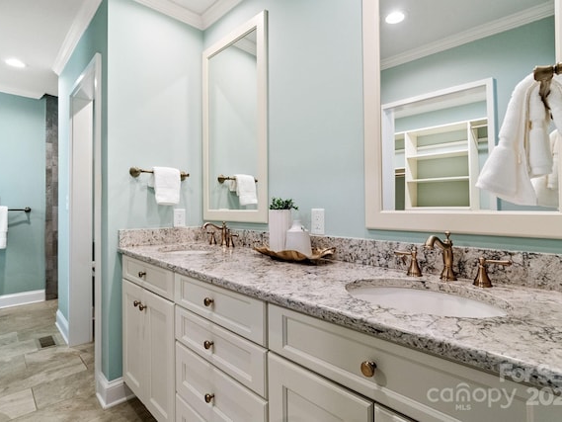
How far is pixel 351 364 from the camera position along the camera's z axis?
26.9 inches

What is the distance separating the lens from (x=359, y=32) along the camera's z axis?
128 cm

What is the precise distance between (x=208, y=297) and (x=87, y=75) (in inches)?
75.1

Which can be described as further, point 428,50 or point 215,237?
point 215,237

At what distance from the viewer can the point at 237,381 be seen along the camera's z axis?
0.99 meters

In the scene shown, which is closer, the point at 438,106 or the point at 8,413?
the point at 438,106

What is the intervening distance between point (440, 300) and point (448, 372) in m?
0.45

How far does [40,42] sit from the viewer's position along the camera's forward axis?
2.50 meters

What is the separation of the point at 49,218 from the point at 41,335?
1.55m

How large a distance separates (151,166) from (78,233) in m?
1.16

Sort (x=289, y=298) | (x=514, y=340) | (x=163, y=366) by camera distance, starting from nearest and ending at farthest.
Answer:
1. (x=514, y=340)
2. (x=289, y=298)
3. (x=163, y=366)

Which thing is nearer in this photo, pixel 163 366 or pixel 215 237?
pixel 163 366

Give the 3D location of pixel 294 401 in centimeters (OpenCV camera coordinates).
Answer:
(4, 51, 80)

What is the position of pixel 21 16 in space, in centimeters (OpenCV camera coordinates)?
(-188, -141, 218)

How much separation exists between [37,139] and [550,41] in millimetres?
4683

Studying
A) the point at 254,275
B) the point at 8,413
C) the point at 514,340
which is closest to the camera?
the point at 514,340

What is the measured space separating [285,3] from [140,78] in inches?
39.8

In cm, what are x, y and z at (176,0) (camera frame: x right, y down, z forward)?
(-70, -141, 201)

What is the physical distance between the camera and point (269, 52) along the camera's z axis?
1.72 meters

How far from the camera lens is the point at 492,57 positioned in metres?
0.97

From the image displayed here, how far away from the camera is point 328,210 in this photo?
1.41 m

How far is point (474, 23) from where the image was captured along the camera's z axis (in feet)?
3.30

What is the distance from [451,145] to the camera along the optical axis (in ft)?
3.48
